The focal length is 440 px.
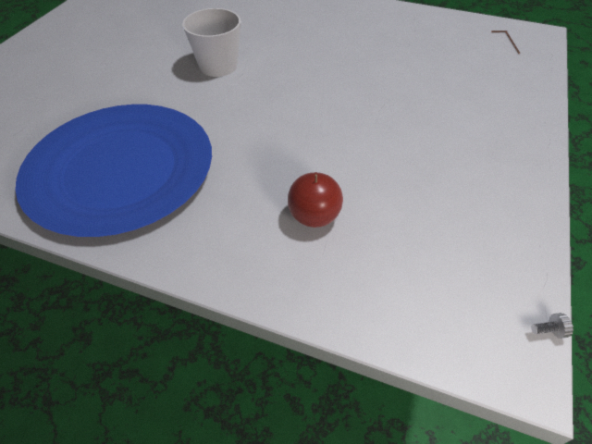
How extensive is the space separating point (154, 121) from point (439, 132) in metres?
0.411

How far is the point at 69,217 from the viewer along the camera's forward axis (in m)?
0.522

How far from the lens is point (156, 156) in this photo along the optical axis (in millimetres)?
599

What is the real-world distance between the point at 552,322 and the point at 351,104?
407 millimetres

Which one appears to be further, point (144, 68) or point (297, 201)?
point (144, 68)

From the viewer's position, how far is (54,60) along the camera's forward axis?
759mm

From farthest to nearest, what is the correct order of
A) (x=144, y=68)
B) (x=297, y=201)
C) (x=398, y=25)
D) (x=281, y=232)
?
1. (x=398, y=25)
2. (x=144, y=68)
3. (x=281, y=232)
4. (x=297, y=201)

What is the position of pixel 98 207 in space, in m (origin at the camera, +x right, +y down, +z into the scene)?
(-0.243, -0.018, 0.542)

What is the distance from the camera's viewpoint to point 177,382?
3.395 feet

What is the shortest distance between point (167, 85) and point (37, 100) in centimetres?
20.0

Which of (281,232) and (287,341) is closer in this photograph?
(287,341)

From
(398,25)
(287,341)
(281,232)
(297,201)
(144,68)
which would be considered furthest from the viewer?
(398,25)

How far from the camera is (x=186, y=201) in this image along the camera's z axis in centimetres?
53.3

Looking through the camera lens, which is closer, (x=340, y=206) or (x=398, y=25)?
(x=340, y=206)

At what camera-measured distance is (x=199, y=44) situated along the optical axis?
67.5cm

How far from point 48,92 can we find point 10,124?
0.085m

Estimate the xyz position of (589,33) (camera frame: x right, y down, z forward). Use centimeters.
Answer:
(135.7, -87.0, 203.7)

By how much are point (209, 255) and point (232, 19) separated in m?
0.422

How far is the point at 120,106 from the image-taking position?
0.651 meters

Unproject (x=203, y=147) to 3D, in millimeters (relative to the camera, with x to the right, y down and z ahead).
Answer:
(-126, -101, 596)

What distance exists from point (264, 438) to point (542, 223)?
2.405 ft

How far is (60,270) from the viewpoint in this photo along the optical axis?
4.042ft

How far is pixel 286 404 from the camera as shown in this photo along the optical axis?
3.288 feet
